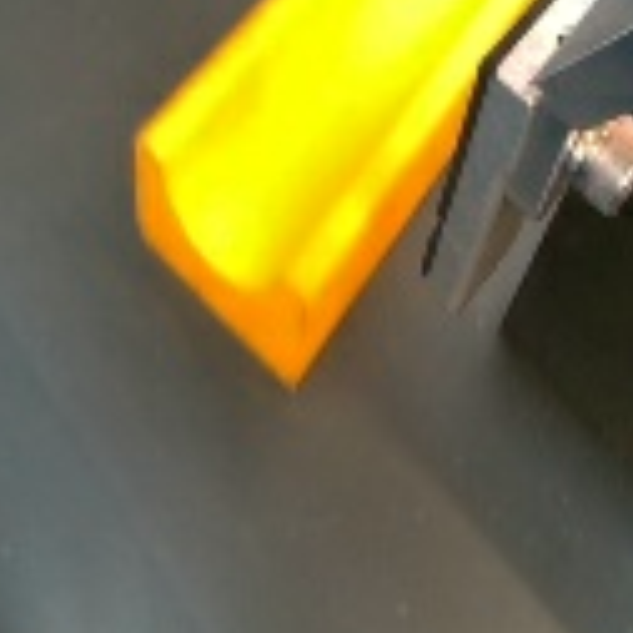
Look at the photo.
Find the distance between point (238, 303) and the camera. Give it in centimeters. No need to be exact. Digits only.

17

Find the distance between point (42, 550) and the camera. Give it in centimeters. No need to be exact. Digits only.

16

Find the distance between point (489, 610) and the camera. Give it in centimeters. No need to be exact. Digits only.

17

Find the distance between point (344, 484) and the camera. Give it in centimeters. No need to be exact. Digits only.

17

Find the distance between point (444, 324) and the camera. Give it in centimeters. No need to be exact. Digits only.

19

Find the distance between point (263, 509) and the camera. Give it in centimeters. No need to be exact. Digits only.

17

